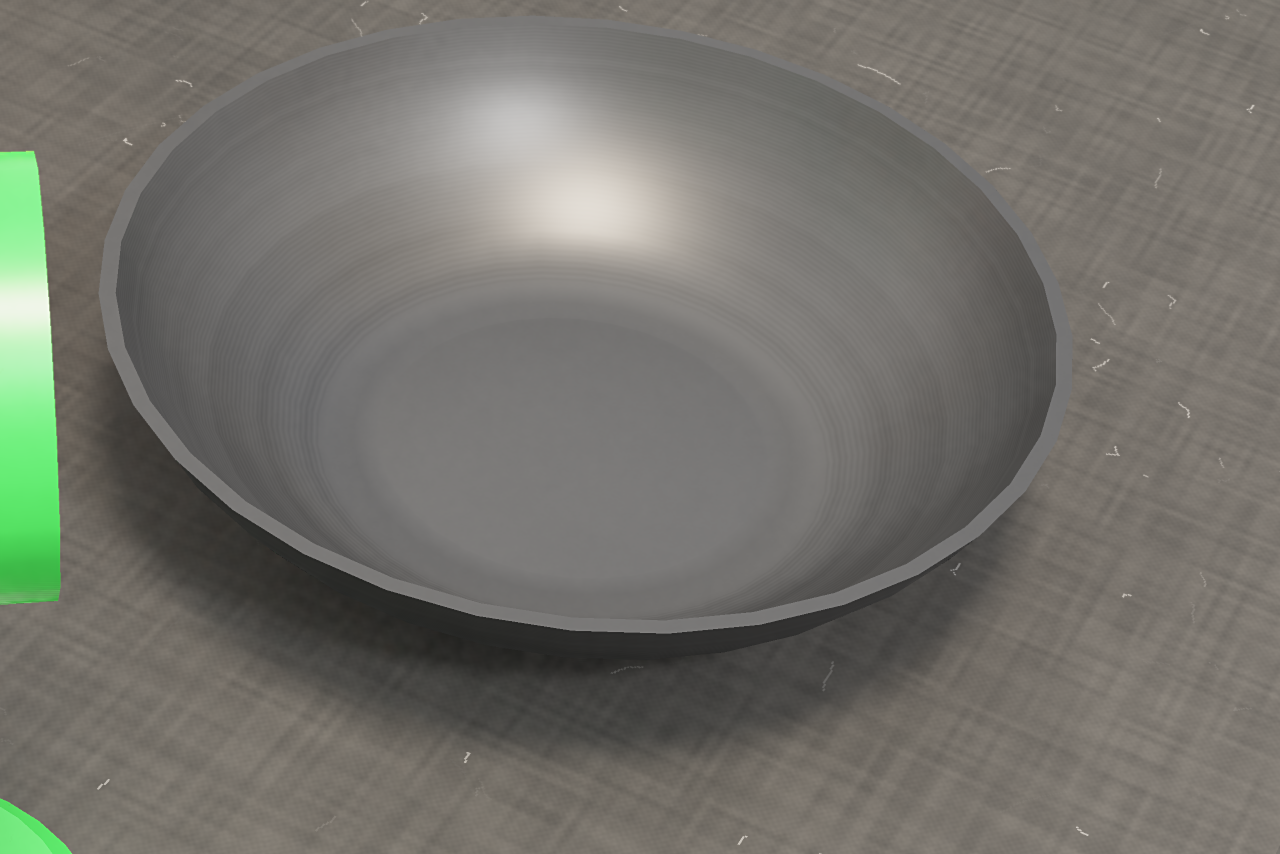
Depth check: which is nearer the camera, the point at (523, 180) or the point at (766, 754)? Reply in plain English.
The point at (766, 754) is closer.
Depth check: which is nearer the camera, the point at (220, 114) or the point at (45, 795)? Reply in plain English.
The point at (45, 795) is closer.
How far is the point at (220, 114) away from the point at (746, 475)? Reply in plain English.
About 123 mm.
What's the distance to the point at (175, 634) from the camera position? Reply in plain English.
It's about 536 mm away.
dist the point at (766, 754) to the point at (523, 180)? Reply in plain English.
Roughly 148 mm in a straight line.
Tell me the distance between the point at (175, 634) and the point at (56, 310). Reply in plain English.
My estimate is 93 mm.
Find the depth of the point at (56, 310). Reply in plain English.
It's about 599 mm away.
